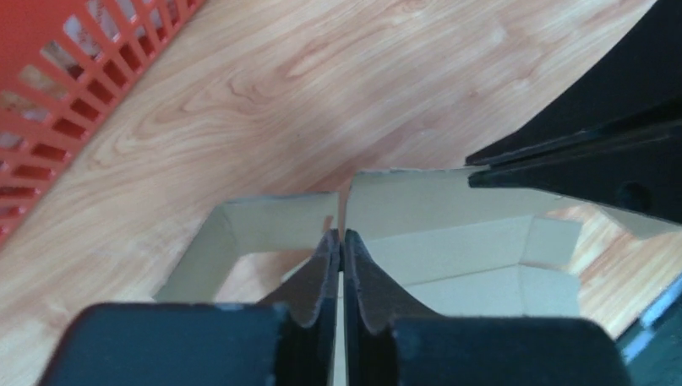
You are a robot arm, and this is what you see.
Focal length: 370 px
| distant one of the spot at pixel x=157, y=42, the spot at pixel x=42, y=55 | the spot at pixel x=157, y=42 |
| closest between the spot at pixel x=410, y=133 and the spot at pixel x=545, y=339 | the spot at pixel x=545, y=339 |
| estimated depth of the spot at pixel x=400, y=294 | 8.5 cm |
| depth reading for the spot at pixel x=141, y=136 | 26.9 cm |
